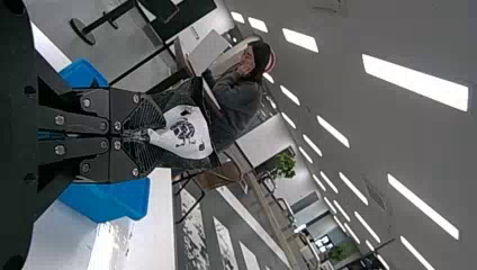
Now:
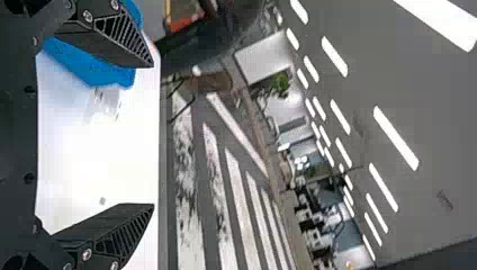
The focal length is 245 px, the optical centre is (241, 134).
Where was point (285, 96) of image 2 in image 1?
[291, 174]
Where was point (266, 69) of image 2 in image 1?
[268, 151]
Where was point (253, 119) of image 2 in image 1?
[263, 203]
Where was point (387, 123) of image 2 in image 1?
[406, 190]
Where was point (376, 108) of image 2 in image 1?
[389, 176]
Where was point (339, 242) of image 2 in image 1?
out of view
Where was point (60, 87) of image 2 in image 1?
[61, 234]
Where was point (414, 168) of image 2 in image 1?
[456, 237]
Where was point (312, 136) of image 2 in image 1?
[327, 212]
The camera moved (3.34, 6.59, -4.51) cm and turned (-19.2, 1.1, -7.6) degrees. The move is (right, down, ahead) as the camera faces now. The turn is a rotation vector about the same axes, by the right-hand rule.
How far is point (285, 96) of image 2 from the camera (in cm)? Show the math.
Match in image 1: (291, 174)
Lens distortion: small
Without the rotation = (291, 174) rotated by (19.2, -1.1, 7.6) degrees = (286, 97)
Shift in x = 286 − 285 = 1 px, too small to triangulate
Depth by eye ≈ 787.3 cm
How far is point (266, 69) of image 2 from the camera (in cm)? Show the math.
Match in image 1: (268, 151)
Lens distortion: small
Without the rotation = (268, 151) rotated by (19.2, -1.1, 7.6) degrees = (267, 71)
Shift in y = 71 − 69 = 2 px, too small to triangulate
Depth by eye ≈ 782.7 cm
